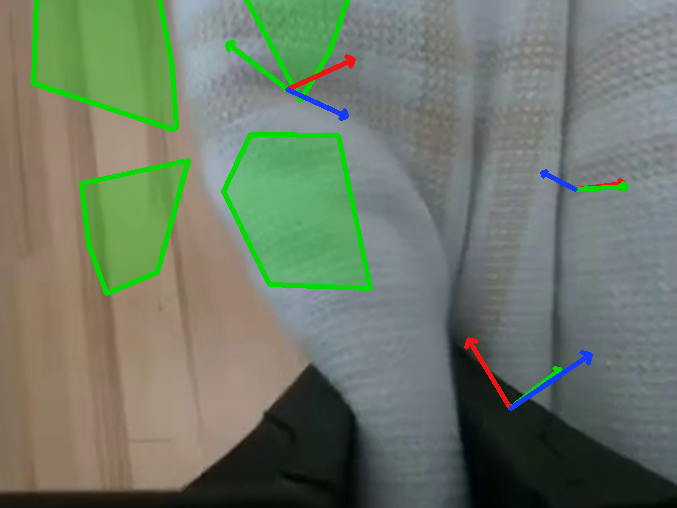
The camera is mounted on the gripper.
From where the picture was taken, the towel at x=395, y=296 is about 3 inches away.
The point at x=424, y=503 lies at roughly 3 inches from the camera.
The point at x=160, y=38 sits 7 inches from the camera.
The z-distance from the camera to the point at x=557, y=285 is 4 inches.
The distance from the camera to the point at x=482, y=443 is 3 inches.
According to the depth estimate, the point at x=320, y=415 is 3 inches from the camera.
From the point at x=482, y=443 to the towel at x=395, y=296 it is 1 inch.
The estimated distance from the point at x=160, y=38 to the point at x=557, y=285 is 5 inches.
